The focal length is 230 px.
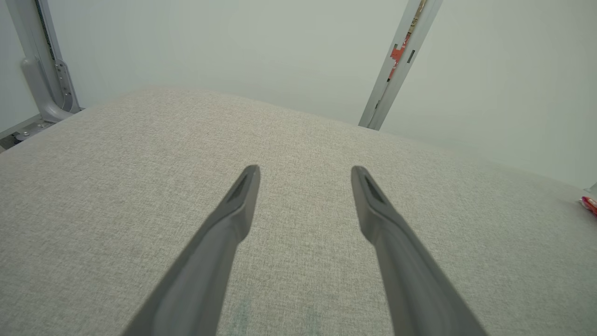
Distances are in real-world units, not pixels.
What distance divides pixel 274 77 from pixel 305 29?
157 mm

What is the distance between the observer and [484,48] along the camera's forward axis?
0.603 m

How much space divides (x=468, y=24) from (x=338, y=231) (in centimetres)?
68.8

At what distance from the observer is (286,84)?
0.688m

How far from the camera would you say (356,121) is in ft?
2.450

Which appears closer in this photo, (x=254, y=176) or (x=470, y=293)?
(x=254, y=176)

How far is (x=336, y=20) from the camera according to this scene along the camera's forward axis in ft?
1.922

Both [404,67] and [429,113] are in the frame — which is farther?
[429,113]

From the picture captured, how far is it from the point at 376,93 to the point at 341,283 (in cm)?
63.1

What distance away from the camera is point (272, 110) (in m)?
0.415

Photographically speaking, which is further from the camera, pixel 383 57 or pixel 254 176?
pixel 383 57

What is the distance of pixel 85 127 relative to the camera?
0.273m

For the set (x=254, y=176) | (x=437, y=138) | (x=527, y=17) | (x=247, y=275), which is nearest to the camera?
(x=254, y=176)

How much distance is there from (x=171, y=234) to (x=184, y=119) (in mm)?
191

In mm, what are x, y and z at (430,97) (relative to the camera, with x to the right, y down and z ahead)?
(402, -193, 690)

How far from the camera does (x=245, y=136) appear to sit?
31.2 cm

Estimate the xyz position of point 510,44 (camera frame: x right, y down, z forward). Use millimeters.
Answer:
(578, -318, 594)

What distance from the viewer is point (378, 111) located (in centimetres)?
72.8

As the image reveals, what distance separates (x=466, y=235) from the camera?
0.249 meters

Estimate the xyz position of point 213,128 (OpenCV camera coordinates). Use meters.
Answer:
(-0.119, -0.044, 0.312)

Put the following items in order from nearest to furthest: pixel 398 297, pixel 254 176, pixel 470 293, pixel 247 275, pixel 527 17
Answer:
pixel 398 297, pixel 254 176, pixel 247 275, pixel 470 293, pixel 527 17

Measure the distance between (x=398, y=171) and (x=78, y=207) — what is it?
0.358 m

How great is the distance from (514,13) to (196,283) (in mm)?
869
